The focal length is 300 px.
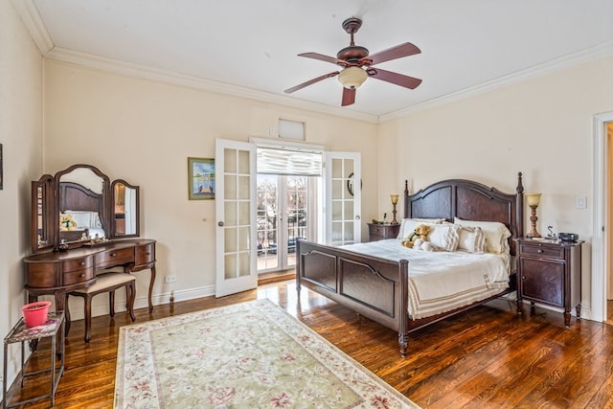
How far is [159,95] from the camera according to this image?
3.78 metres

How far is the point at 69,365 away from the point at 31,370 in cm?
26

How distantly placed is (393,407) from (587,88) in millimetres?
3783

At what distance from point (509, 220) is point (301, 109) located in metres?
3.34

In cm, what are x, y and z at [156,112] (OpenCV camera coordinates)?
(-186, -114, 376)

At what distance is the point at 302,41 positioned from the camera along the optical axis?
3.01 m

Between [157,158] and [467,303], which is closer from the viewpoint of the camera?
[467,303]

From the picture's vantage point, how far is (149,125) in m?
3.72

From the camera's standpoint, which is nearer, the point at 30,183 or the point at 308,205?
the point at 30,183

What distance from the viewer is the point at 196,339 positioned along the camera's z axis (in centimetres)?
281

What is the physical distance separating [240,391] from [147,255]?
6.59ft

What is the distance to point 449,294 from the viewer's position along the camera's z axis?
2852mm

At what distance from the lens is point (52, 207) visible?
2.92m

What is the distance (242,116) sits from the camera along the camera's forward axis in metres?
4.39

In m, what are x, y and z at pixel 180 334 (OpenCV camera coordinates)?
(-1.21, 1.25, 2.92)

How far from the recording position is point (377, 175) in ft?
19.1

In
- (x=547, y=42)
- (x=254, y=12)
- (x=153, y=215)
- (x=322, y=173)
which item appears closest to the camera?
(x=254, y=12)

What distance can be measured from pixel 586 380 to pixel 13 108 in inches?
187

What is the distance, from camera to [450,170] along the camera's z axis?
4590mm

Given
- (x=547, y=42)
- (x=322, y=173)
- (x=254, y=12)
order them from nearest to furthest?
(x=254, y=12)
(x=547, y=42)
(x=322, y=173)

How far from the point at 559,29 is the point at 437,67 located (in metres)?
1.12

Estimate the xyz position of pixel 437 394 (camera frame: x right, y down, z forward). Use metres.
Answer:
(0.88, 1.27, 2.04)
